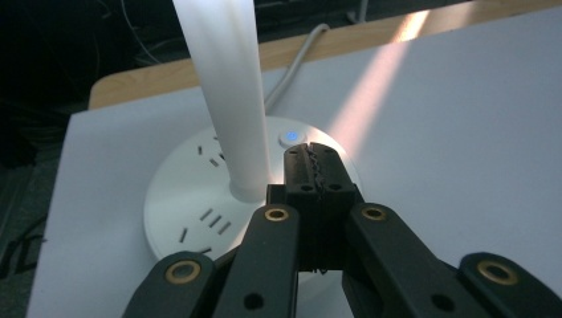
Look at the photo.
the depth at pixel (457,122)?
22.2 cm
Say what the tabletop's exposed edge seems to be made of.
Light-coloured wood
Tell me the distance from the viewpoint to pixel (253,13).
9.0 cm
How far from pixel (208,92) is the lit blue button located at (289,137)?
8.1 cm
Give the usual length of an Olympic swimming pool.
50 metres
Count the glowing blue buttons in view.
Just one
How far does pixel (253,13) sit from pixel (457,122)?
19.8 cm
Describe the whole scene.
A black gripper with brass-coloured rings at its joints reaches over a pale table. In front of it is a round white base with slots like power outlets, a lit blue button and a thick white column rising from it. A streak of warm light falls across the table, and the area beyond it is dark.
